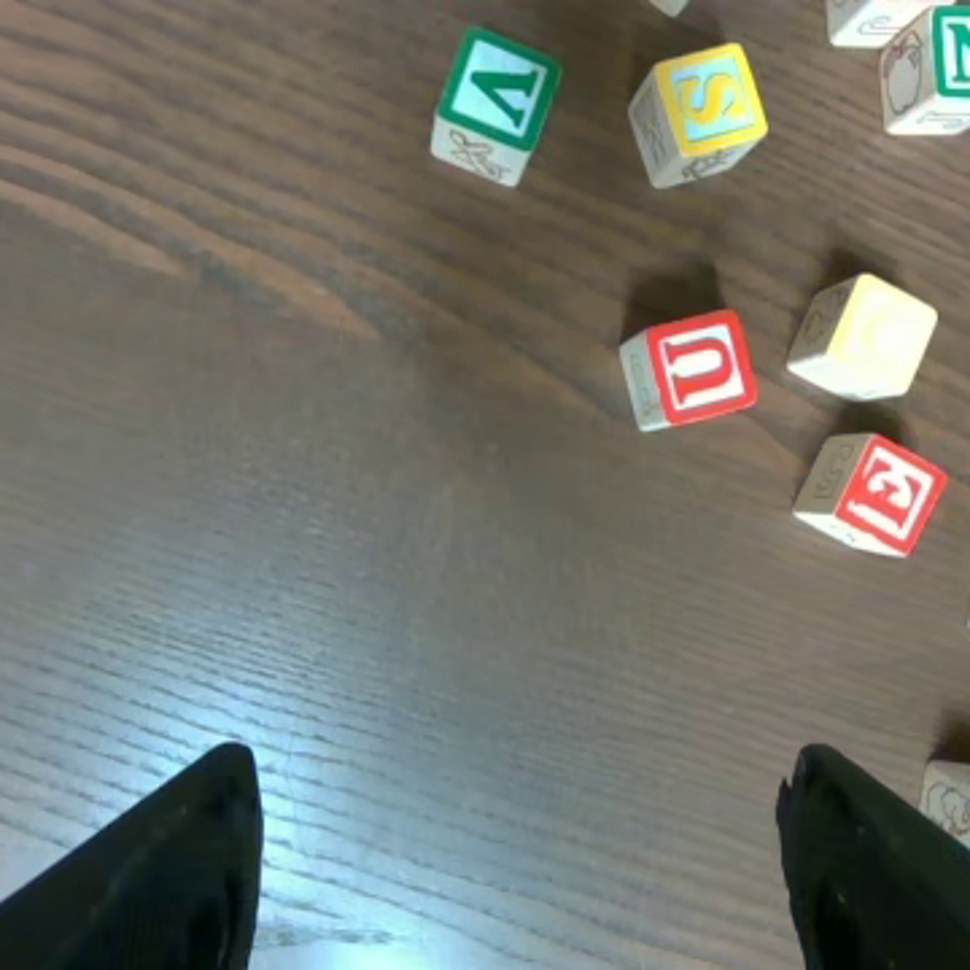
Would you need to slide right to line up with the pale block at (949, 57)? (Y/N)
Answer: Y.
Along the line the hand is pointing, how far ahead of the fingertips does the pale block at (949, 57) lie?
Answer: Still 23.7 centimeters.
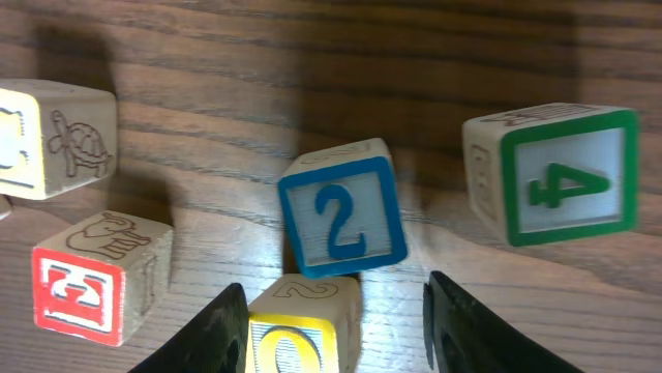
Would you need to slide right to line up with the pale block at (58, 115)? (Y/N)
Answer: N.
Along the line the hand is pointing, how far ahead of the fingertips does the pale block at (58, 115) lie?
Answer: Still 2.1 centimeters.
